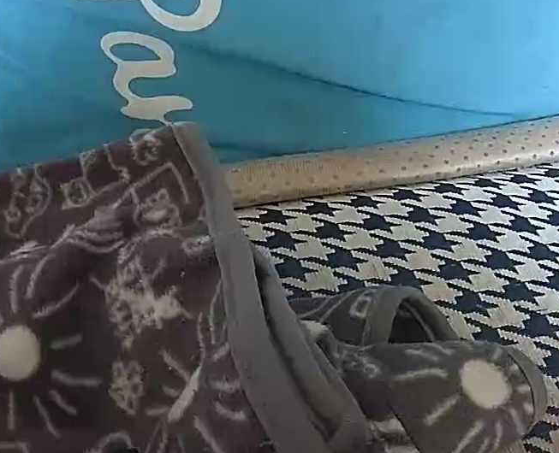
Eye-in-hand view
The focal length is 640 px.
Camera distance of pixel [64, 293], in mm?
It's about 190 millimetres away.

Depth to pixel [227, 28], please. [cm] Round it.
It's 34 centimetres away.

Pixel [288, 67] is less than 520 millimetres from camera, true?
yes

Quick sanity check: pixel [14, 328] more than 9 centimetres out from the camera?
yes

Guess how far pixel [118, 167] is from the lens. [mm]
About 243 millimetres.

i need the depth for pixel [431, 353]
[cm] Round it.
Roughly 19 centimetres from the viewpoint.

